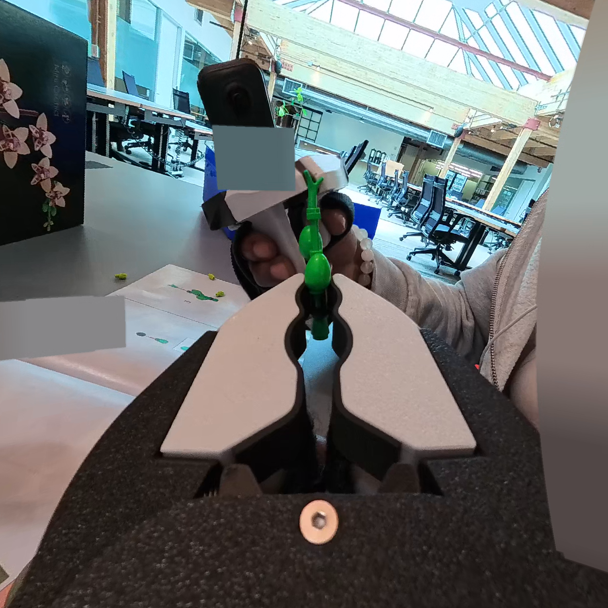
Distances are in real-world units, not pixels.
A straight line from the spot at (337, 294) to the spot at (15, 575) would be 6 inches long.
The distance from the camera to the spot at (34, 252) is 12 inches.
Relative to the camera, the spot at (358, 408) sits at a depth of 3 inches.
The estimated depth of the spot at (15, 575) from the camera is 5 inches.
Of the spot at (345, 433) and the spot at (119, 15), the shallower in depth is the spot at (345, 433).
